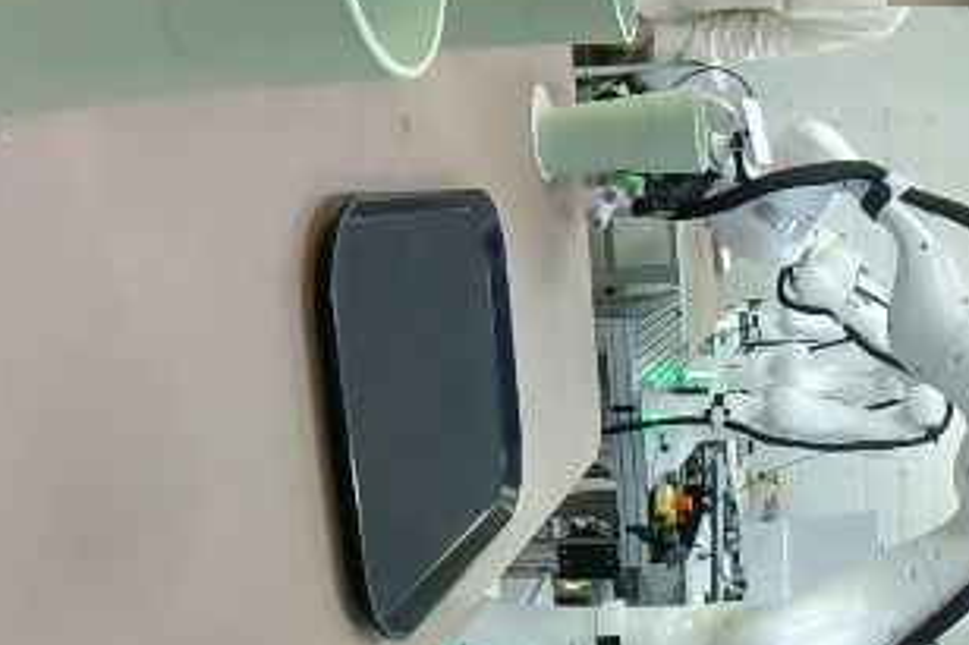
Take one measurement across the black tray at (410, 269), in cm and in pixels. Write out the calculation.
True span ~ 26.4 cm
Opposite edges: (403, 195), (441, 599)
Span in pixels = sqrt((441 - 403)**2 + (599 - 195)**2) = 406 px
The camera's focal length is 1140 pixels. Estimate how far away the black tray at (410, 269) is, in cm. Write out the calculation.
Depth = focal length * true span / span in pixels = 1140 * 26.4 / 406 = 74.1 cm
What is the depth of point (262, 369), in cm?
52.8
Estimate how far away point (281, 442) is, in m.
0.547
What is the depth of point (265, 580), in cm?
53.6
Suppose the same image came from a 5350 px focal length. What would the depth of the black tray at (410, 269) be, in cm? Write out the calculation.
Depth = focal length * true span / span in pixels = 5350 * 26.4 / 406 = 347.9 cm
